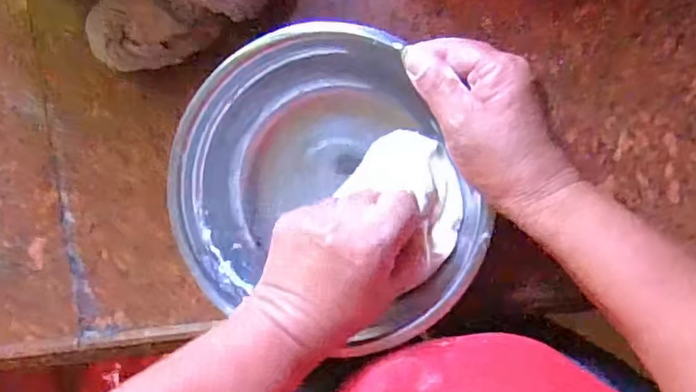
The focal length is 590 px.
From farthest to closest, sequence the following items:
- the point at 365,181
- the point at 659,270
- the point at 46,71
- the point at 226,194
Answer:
1. the point at 46,71
2. the point at 226,194
3. the point at 365,181
4. the point at 659,270

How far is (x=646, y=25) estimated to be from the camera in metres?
0.395

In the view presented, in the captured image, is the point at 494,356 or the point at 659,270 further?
the point at 494,356

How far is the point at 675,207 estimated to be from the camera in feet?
1.294

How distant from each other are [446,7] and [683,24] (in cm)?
15.6

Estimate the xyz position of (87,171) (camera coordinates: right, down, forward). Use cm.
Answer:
(-20.6, -2.0, 46.6)

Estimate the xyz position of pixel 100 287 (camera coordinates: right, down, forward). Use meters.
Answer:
(-0.194, 0.072, 0.463)

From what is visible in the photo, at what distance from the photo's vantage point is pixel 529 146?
12.66 inches

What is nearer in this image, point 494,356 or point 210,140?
point 494,356

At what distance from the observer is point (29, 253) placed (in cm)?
47.2

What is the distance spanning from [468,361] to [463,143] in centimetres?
12.7

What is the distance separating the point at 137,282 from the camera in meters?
0.464

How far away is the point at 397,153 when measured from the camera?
0.383 m

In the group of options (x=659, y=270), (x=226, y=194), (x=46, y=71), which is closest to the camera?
(x=659, y=270)

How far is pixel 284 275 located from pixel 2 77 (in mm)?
295

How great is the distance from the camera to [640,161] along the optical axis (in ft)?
1.304

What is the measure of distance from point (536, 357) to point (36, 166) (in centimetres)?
39.6

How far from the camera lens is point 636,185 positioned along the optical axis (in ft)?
1.306

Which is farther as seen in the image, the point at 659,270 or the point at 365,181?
the point at 365,181

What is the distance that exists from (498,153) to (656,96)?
0.153 metres

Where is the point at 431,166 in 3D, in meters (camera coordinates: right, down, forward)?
(0.054, -0.019, 0.380)

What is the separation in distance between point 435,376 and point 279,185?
0.582 ft

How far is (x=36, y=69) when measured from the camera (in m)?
0.463
